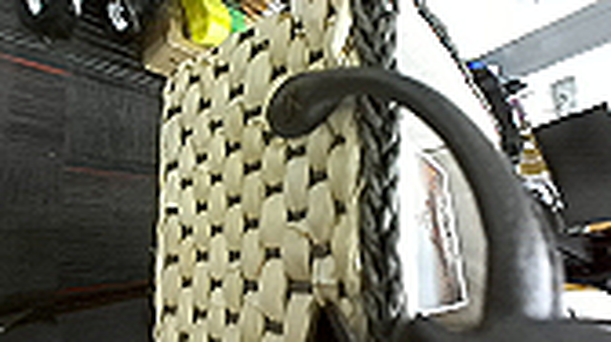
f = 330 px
depth margin the spot at pixel [580, 176] over the spot at pixel [136, 260]	84 centimeters
closer: the spot at pixel [16, 278] or the spot at pixel [16, 52]	the spot at pixel [16, 278]
the spot at pixel [183, 27] vs the spot at pixel [150, 191] farther	the spot at pixel [150, 191]
depth reading for the spot at pixel [132, 205]	99 centimeters
range the spot at pixel [580, 176] to the spot at pixel [16, 278]	245 centimeters
